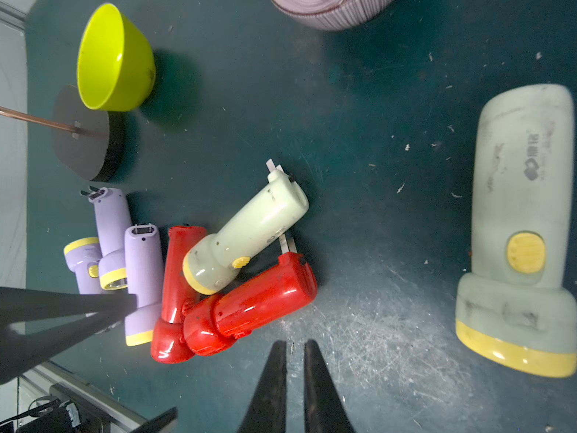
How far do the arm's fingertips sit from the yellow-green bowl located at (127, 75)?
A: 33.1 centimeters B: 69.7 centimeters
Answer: A
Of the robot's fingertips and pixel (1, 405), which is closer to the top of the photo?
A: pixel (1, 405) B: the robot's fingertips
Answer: B
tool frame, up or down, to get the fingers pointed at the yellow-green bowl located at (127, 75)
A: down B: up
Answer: B
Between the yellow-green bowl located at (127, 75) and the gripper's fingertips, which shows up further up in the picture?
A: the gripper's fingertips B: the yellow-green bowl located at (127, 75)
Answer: B
